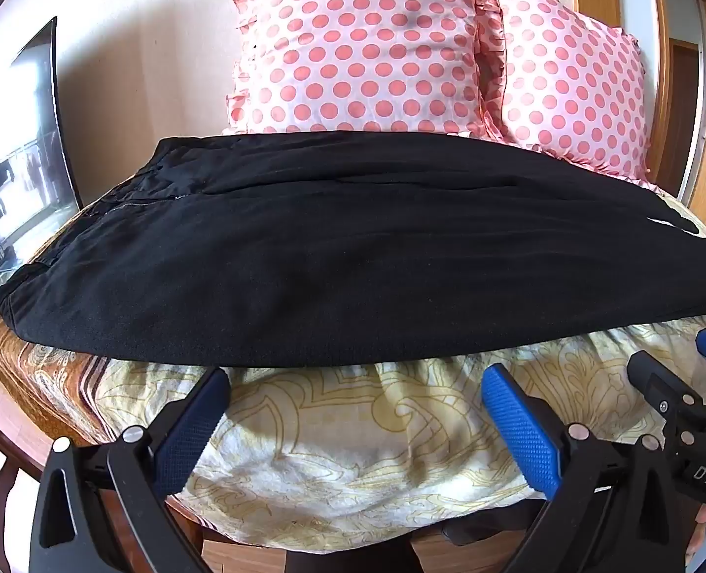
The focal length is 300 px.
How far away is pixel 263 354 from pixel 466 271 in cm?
11.5

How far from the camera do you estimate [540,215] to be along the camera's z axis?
217mm

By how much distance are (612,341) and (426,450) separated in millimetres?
121

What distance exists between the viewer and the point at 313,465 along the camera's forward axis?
9.5 centimetres

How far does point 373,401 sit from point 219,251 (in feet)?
0.419

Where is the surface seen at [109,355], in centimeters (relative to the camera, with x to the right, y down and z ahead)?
(-11.7, 3.3, 10.7)

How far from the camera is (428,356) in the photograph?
0.380 ft

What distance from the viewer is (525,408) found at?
75mm

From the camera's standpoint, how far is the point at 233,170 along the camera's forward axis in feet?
0.954

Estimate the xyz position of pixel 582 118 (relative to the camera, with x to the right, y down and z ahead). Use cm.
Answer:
(41.7, -30.7, 36.7)

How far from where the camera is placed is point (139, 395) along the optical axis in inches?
4.06

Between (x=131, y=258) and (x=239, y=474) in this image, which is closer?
(x=239, y=474)

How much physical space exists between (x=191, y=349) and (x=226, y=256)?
0.070 metres

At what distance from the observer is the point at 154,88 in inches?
19.14

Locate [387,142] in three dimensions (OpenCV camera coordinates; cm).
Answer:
(4.4, -18.6, 35.8)

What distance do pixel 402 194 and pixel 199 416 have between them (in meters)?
0.217

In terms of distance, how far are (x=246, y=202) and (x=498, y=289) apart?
0.198 meters

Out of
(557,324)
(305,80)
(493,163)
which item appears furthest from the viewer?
(305,80)

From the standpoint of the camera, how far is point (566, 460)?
5.4 centimetres

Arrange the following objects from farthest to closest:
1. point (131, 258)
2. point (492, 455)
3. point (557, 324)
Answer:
1. point (131, 258)
2. point (557, 324)
3. point (492, 455)

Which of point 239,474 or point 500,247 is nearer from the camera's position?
point 239,474

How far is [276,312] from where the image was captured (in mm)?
132

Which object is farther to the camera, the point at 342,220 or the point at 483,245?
the point at 342,220
